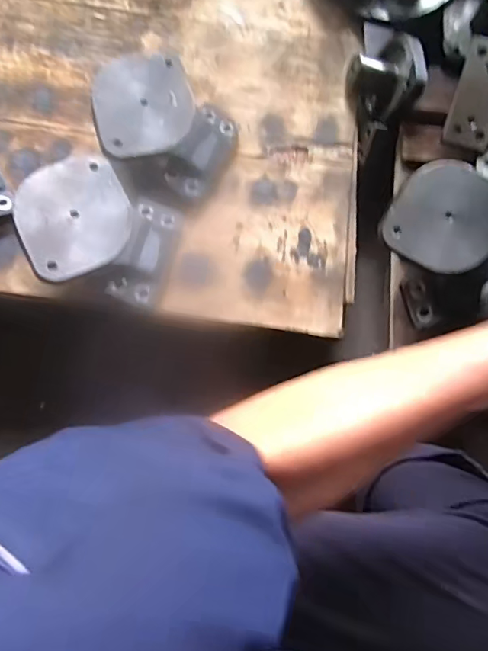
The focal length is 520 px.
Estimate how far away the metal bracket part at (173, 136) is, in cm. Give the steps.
Opposite edges: (92, 80), (232, 155)
True size ≈ 22.3 cm
Size in pixels = √((232 − 92)² + (155 − 80)²) = 159 px
Distance = focal length × true size / size in pixels = 520 × 22.3 / 159 = 72.9 cm
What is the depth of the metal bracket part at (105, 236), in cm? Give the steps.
Opposite edges: (12, 203), (175, 245)
True size ≈ 21.7 cm
Size in pixels = √((175 − 12)² + (245 − 203)²) = 168 px
Distance = focal length × true size / size in pixels = 520 × 21.7 / 168 = 67.2 cm
